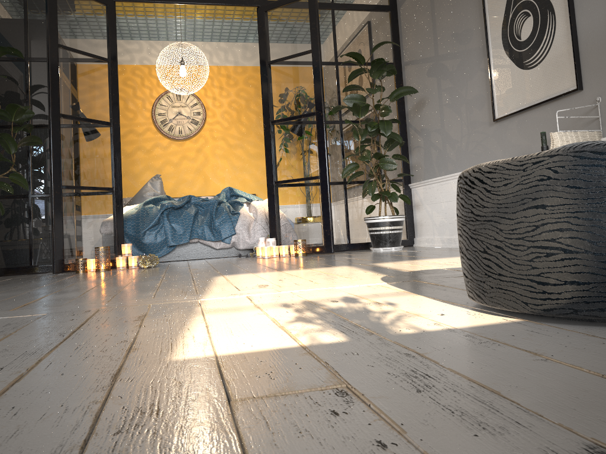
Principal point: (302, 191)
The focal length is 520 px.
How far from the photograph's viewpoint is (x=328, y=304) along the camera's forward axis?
1.46 metres

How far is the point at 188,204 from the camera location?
17.2 ft

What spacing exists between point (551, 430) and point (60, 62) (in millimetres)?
4327

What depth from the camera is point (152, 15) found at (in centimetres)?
643

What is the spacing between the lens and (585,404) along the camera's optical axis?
0.58m

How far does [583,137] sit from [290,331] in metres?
2.29

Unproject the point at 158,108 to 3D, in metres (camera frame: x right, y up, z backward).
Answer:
(-1.98, 1.13, -7.16)

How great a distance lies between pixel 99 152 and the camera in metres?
4.30

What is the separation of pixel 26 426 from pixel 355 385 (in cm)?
41

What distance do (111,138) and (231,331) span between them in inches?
144

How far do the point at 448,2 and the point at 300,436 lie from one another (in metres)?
4.27

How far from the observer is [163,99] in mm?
7187

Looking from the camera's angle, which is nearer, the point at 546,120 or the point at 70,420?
the point at 70,420

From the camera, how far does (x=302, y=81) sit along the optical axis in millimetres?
4598

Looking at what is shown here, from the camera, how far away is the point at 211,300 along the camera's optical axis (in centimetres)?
175

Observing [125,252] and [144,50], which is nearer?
[125,252]

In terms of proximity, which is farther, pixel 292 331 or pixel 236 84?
pixel 236 84

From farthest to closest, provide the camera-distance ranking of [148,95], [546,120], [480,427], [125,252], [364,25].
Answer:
[148,95], [364,25], [125,252], [546,120], [480,427]

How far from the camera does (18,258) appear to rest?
4.23 metres

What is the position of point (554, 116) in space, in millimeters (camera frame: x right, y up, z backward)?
(1492, 442, -3103)

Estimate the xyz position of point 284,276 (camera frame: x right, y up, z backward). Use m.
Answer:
(-0.09, -0.40, -2.47)

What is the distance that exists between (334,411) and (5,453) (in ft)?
1.15

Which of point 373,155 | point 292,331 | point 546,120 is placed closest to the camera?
point 292,331
